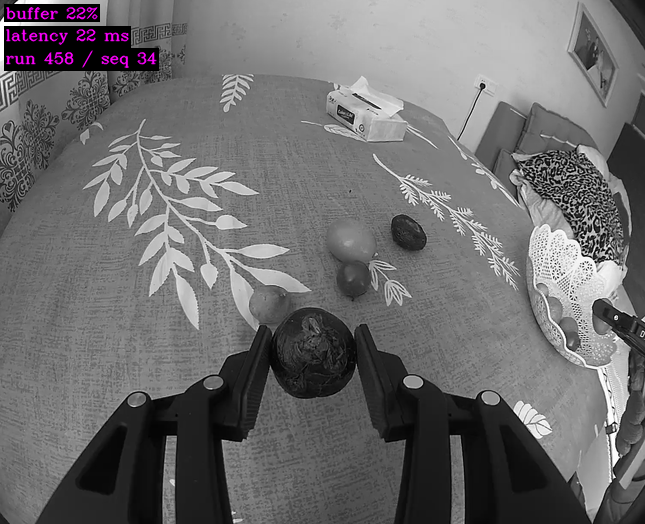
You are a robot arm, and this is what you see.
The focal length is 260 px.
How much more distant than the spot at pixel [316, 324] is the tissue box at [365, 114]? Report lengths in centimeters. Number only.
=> 25.5
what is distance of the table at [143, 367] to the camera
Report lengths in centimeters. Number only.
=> 13.5
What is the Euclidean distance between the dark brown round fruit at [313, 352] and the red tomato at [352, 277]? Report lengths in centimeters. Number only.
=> 10.0
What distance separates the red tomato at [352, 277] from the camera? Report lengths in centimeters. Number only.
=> 19.9
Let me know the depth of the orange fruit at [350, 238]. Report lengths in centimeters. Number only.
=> 21.2
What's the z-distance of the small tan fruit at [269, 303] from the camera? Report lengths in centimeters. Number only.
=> 16.9
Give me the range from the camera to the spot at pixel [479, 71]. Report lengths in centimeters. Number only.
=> 99.5
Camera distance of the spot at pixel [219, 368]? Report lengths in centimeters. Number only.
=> 15.1
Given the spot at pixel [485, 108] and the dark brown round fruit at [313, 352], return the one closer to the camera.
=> dark brown round fruit at [313, 352]
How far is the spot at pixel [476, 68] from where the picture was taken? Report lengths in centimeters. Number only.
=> 98.0
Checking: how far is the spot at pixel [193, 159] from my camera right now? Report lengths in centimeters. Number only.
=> 27.5
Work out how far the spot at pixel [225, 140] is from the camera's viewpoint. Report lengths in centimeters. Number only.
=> 31.1
